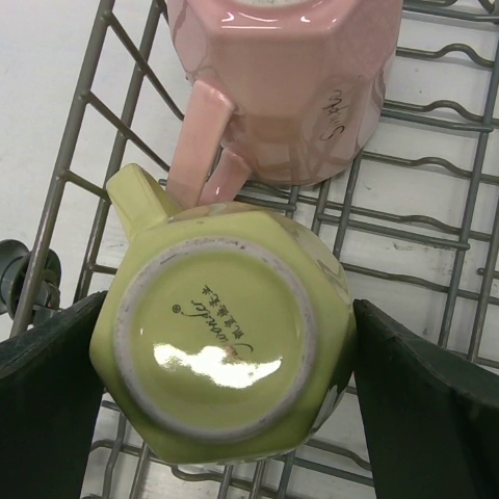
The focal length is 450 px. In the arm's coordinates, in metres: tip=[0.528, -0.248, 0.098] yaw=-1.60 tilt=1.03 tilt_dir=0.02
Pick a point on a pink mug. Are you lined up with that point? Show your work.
Pink mug: pixel (282, 84)
Spot straight below the gripper: (232, 306)
Offset right in the image ≈ 0.018 m
Offset up in the image ≈ 0.062 m
Image right, in the arm's axes = (cos(yaw), sin(yaw)) = (cos(-1.60), sin(-1.60)) = (-0.029, -1.000)
Image up, in the arm's axes = (-sin(yaw), cos(yaw)) = (1.000, -0.029)
Move = offset right · image right + offset up · image up = 0.018 · (-0.029, -1.000) + 0.062 · (1.000, -0.029) = (0.061, -0.020) m
New position = tip + move = (0.528, -0.248) + (0.061, -0.020) = (0.589, -0.268) m
Distance to move = √(0.061² + (-0.020)²) = 0.064 m
Lined up (within 0.02 m)? 0.064 ≥ 0.02, so no
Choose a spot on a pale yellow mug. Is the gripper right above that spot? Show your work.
Pale yellow mug: pixel (220, 359)
Spot straight below the gripper: (232, 306)
Offset right in the image ≈ 0.004 m
Offset up in the image ≈ -0.014 m
Image right, in the arm's axes = (cos(yaw), sin(yaw)) = (cos(-1.60), sin(-1.60)) = (-0.029, -1.000)
Image up, in the arm's axes = (-sin(yaw), cos(yaw)) = (1.000, -0.029)
Move = offset right · image right + offset up · image up = 0.004 · (-0.029, -1.000) + (-0.014) · (1.000, -0.029) = (-0.014, -0.004) m
New position = tip + move = (0.528, -0.248) + (-0.014, -0.004) = (0.514, -0.252) m
Distance to move = √((-0.014)² + (-0.004)²) = 0.015 m
Lined up (within 0.02 m)? 0.015 < 0.02, so yes
